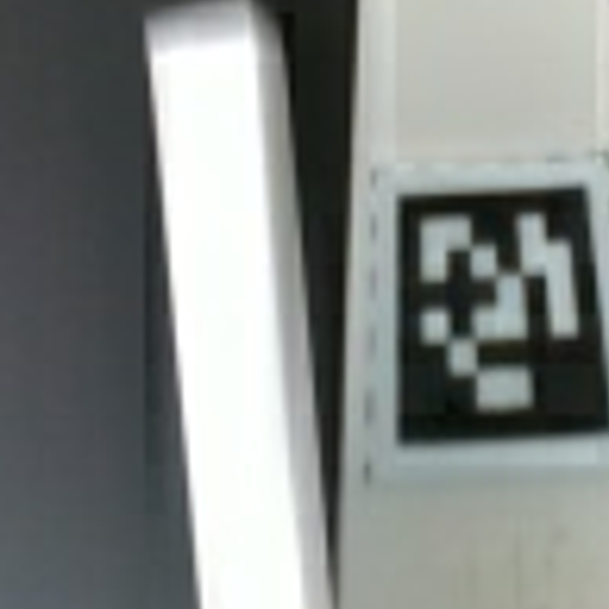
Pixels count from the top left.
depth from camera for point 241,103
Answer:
about 190 millimetres
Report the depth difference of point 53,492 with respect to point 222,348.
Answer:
about 37 millimetres
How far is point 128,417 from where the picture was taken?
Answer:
about 227 millimetres
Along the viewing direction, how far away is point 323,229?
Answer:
about 219 millimetres
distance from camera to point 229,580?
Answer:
about 194 millimetres
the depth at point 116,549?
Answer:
about 228 millimetres
